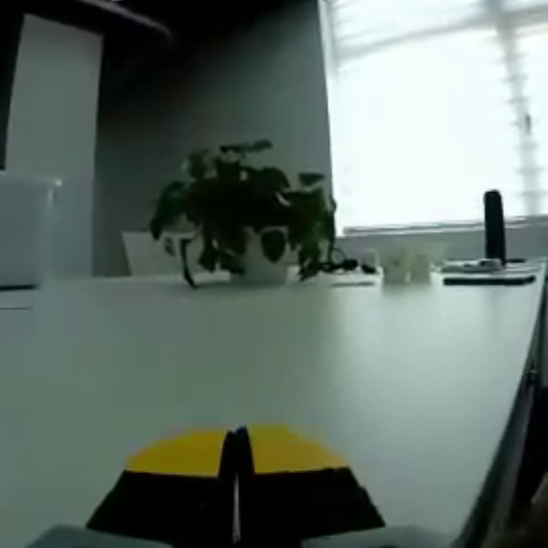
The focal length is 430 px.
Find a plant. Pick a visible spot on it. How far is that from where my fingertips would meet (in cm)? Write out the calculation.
Where the fingertips would meet: at (229, 385), depth ≈ 12.4 cm
Plant: at (231, 196), depth ≈ 93.2 cm
Forward = object depth - fingertip depth = 93.2 - 12.4 = 80.8 cm
Right of the fingertips ≈ -1.1 cm
Down from the fingertips ≈ -10.1 cm
Total distance = √(forward² + right² + down²) = √(80.8² + (-1.1)² + (-10.1)²) = 81.4 cm
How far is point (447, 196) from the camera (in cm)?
213.2
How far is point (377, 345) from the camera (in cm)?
31.6
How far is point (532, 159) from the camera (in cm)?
181.4
